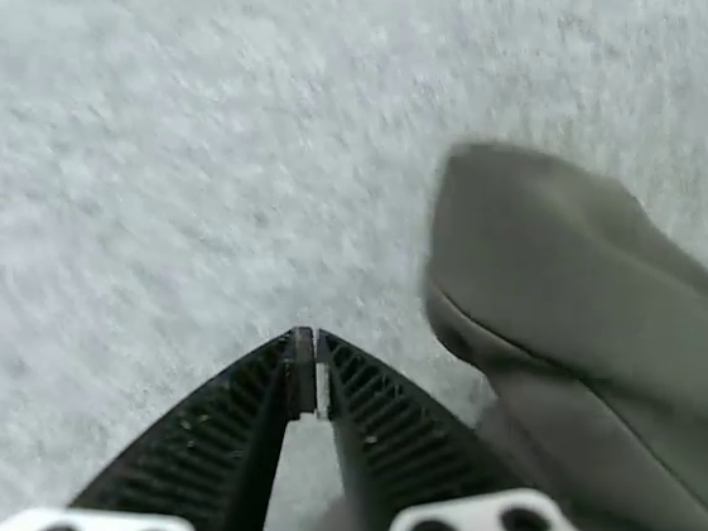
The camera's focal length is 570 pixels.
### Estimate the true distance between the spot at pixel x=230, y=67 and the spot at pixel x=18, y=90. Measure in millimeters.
101

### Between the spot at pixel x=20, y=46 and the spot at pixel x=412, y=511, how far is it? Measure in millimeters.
289

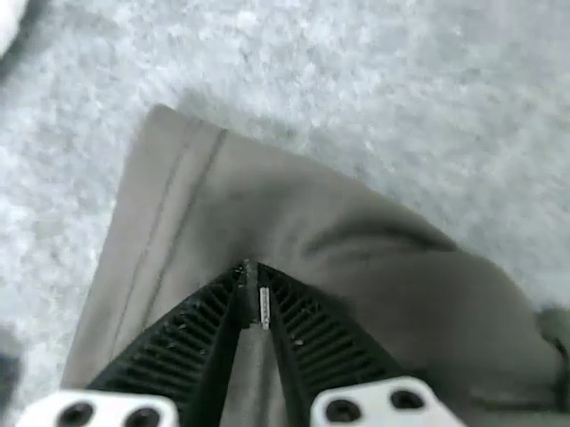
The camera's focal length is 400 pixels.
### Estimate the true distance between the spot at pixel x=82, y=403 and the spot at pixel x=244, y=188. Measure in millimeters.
64

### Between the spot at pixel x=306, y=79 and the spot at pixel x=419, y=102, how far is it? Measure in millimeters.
32

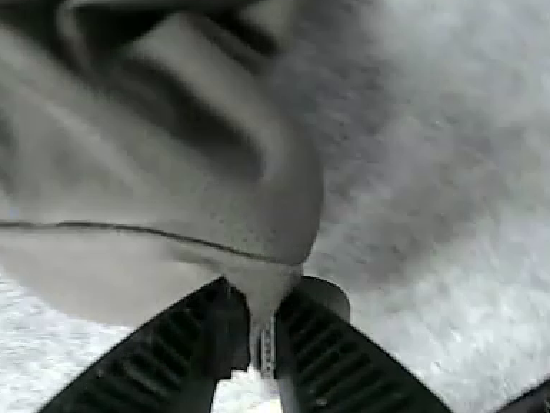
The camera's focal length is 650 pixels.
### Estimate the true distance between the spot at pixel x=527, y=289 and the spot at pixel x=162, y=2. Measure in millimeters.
157

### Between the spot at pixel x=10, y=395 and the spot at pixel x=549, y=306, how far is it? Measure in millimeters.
207

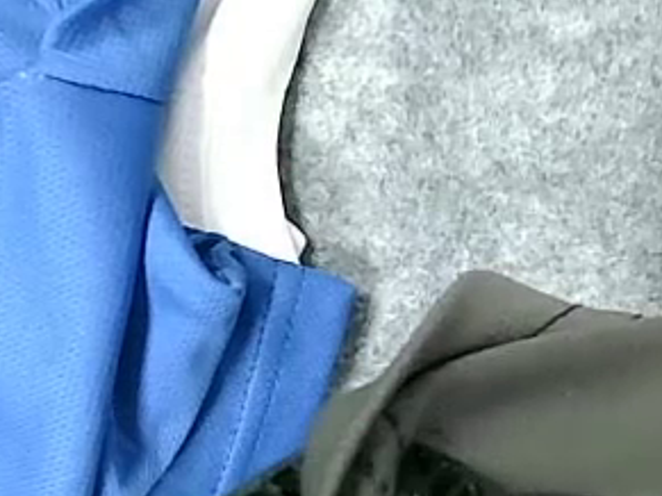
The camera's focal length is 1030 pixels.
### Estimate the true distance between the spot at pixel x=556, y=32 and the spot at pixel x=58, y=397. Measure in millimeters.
129

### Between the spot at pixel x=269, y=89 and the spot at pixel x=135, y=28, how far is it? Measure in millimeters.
35

